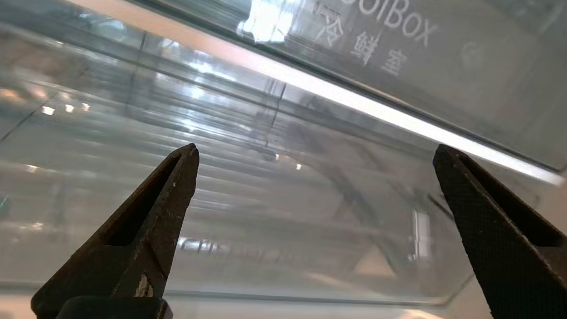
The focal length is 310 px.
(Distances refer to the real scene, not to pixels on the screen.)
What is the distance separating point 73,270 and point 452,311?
1.070 ft

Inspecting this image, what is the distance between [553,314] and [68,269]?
0.346ft

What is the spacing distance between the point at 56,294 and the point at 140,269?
16 millimetres

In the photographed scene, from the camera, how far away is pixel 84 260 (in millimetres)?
69

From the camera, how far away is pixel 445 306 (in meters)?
0.287

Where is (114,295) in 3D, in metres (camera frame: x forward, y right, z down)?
(0.062, -0.034, 0.027)

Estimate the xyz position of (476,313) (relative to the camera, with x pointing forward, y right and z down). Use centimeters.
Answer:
(28.4, 18.3, 14.6)

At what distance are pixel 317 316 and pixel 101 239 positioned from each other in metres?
0.201

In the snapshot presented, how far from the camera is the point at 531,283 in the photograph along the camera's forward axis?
70mm

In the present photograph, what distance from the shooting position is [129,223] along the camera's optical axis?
8.4 centimetres

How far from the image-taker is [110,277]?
6.6 cm

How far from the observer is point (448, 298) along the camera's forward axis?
0.936ft

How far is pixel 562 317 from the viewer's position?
62 mm

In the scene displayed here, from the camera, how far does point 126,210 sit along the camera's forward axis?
0.275 ft

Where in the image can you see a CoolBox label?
[382,17]
